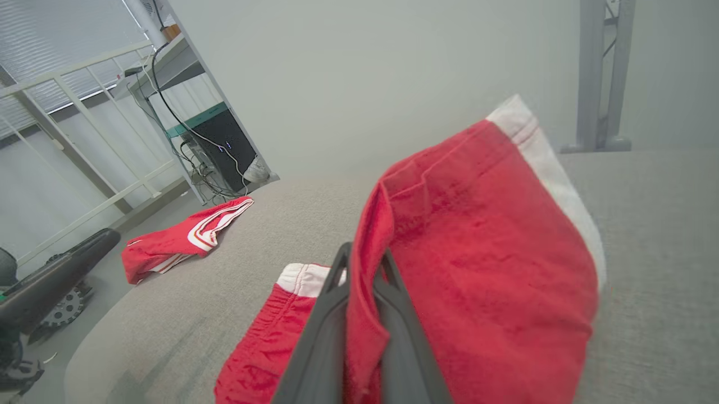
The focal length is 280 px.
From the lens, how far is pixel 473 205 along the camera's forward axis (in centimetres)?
13.1

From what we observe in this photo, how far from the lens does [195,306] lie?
32.7 centimetres

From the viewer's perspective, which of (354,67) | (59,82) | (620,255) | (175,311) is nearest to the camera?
(620,255)

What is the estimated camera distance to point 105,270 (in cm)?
166.7

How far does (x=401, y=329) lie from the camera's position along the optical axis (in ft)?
0.219

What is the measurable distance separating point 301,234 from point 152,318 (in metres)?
0.218

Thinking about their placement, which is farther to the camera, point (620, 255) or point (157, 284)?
point (157, 284)

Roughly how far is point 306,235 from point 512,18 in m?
0.504

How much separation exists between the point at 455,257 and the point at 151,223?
2.560 m

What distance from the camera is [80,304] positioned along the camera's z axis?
4.242 feet

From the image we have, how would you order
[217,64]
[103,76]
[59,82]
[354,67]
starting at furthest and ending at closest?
1. [103,76]
2. [59,82]
3. [217,64]
4. [354,67]

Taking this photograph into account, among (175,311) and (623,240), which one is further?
(175,311)

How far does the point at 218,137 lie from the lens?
1600mm

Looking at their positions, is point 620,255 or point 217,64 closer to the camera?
point 620,255

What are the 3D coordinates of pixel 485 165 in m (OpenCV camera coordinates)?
(0.060, -0.028, 0.133)

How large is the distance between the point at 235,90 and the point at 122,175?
196.7cm

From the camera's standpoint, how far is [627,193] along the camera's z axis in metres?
0.226

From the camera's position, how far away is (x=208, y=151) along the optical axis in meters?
1.748

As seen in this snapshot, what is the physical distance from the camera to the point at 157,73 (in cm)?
118.4

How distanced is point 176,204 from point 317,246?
7.969 feet

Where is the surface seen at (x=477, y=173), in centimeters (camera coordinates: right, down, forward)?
(5.6, -2.4, 13.2)

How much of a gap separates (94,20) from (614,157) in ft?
10.501

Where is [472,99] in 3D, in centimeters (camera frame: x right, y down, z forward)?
(23.6, -26.1, 57.7)
